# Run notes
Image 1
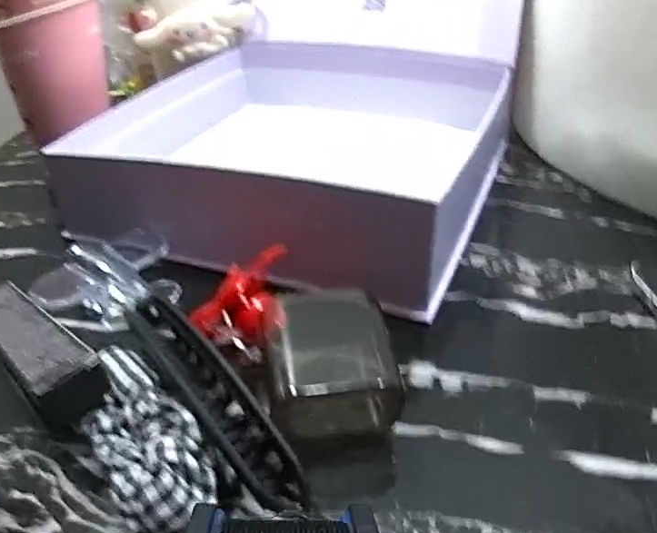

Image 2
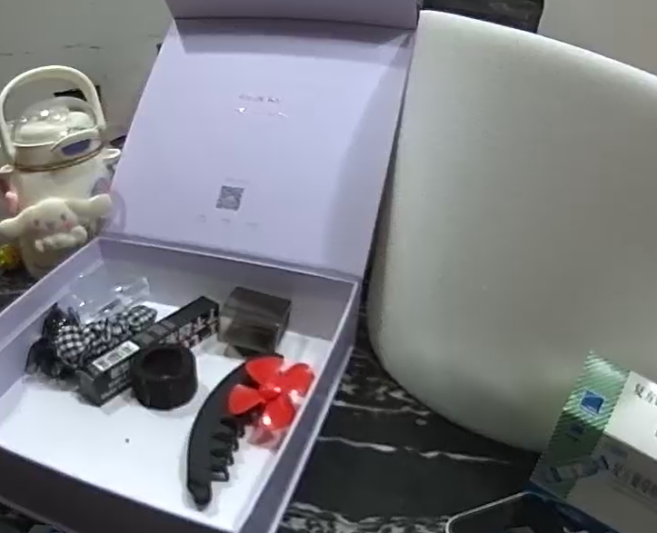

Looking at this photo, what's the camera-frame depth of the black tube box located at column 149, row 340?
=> 366 millimetres
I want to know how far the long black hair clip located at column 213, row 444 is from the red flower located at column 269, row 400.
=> 43 millimetres
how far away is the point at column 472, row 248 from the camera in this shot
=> 324 millimetres
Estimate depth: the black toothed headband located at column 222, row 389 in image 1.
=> 169 millimetres
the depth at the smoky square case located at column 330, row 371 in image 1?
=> 172 millimetres
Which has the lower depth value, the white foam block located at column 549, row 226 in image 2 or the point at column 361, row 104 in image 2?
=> The white foam block located at column 549, row 226 in image 2
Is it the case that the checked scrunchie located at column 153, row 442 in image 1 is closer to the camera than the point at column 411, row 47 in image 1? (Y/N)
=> Y
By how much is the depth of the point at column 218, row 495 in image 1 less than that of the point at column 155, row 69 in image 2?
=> 318 millimetres
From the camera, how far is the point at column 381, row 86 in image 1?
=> 417 millimetres
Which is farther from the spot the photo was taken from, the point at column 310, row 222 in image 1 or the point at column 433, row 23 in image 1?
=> The point at column 433, row 23 in image 1
